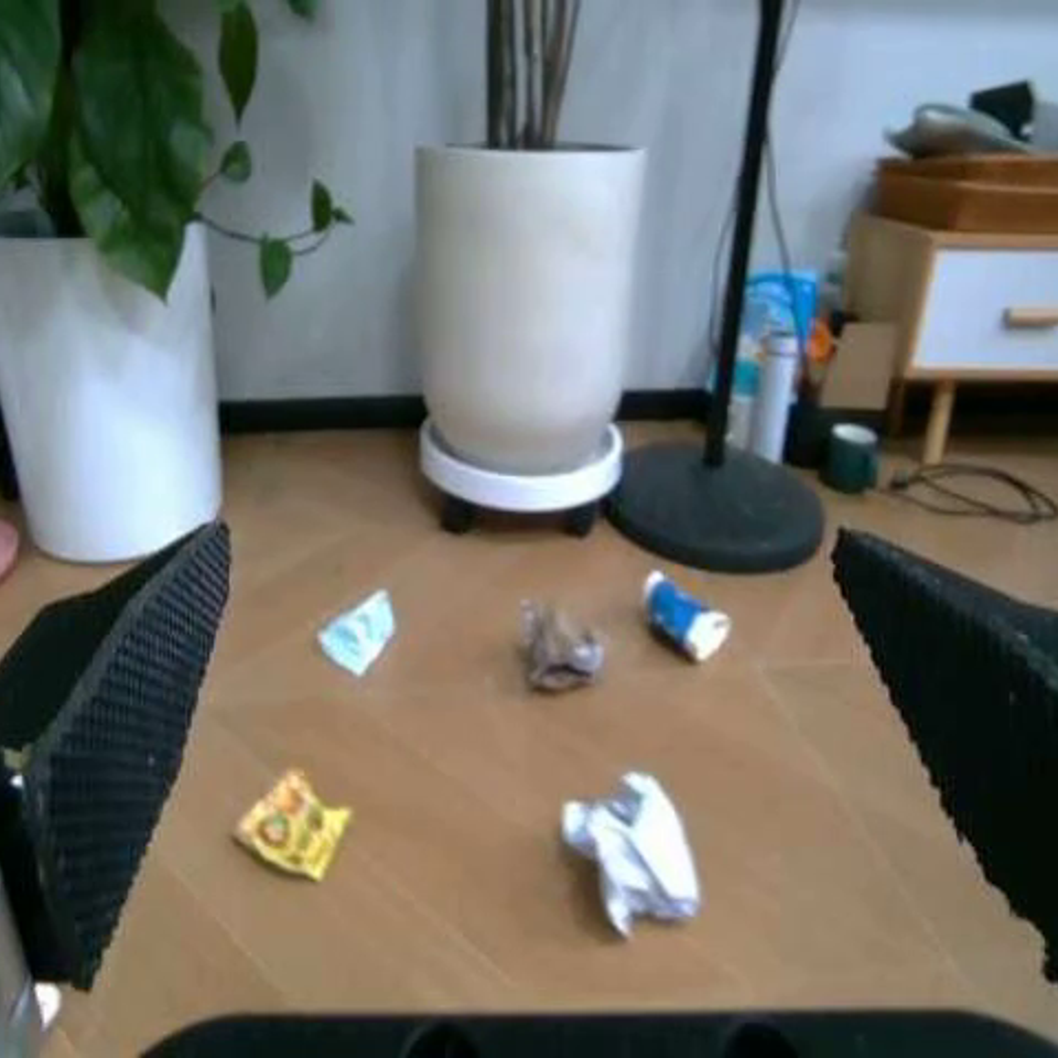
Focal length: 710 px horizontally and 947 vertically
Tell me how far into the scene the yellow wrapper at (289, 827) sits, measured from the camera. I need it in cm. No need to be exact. approx. 77 centimeters
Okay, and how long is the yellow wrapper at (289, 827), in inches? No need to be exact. approx. 4 inches
